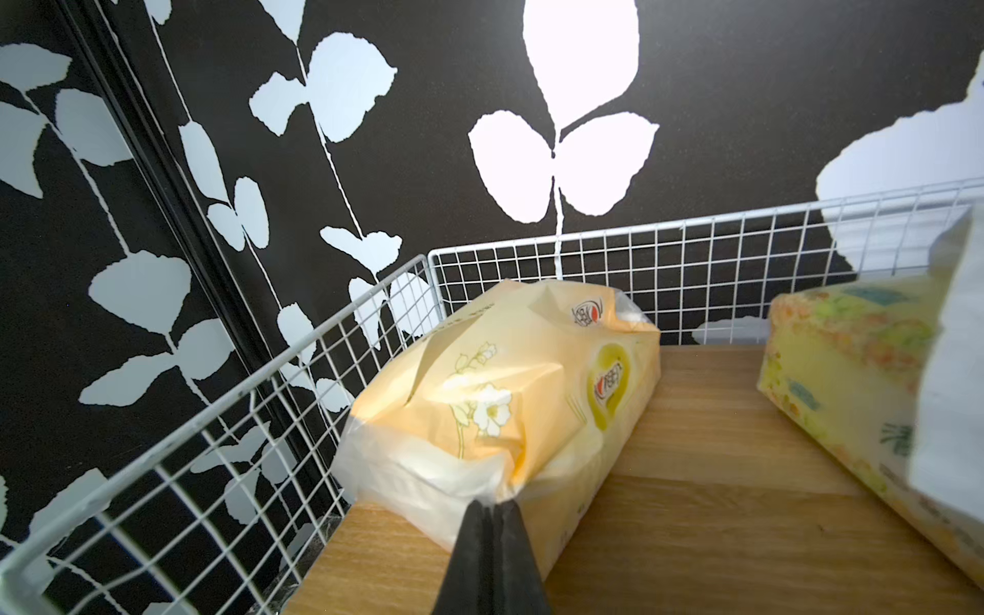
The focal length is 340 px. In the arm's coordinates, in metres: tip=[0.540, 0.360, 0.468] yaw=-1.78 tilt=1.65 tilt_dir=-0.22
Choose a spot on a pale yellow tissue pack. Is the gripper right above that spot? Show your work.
Pale yellow tissue pack: pixel (500, 413)
Going straight down, the gripper lands at: (511, 598)
Gap right in the image ≈ 0.007 m (measured parallel to the ground, though from here the point appears left of the landing spot)
Gap up in the image ≈ 0.020 m
Image right, in the arm's axes = (cos(yaw), sin(yaw)) = (cos(-1.78), sin(-1.78)) = (-0.208, -0.978)
Image up, in the arm's axes = (-sin(yaw), cos(yaw)) = (0.978, -0.208)
Move = gap right * image right + gap up * image up = 0.007 * (-0.208, -0.978) + 0.020 * (0.978, -0.208) = (0.018, -0.011) m
New position = tip + move = (0.540, 0.360) + (0.018, -0.011) = (0.558, 0.349) m
Length of the move = sqrt(0.018^2 + (-0.011)^2) = 0.021 m
Lined up (within 0.02 m)? 0.021 >= 0.02, so no
